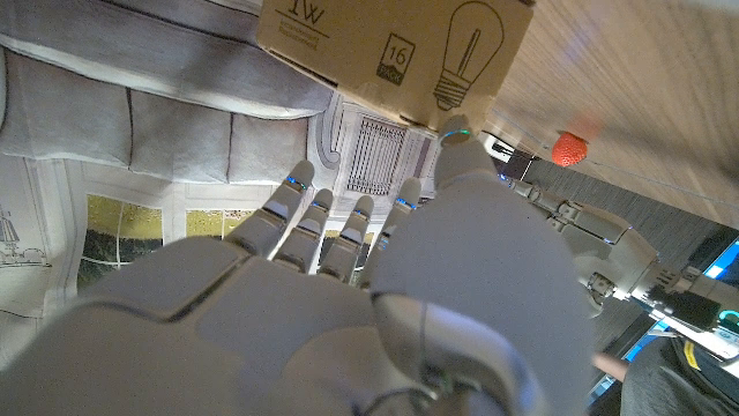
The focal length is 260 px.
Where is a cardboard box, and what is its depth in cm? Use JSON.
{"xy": [413, 56], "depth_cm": 15.2}
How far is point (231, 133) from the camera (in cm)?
53.9
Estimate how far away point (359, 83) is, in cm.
16.1
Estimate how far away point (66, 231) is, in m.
0.537
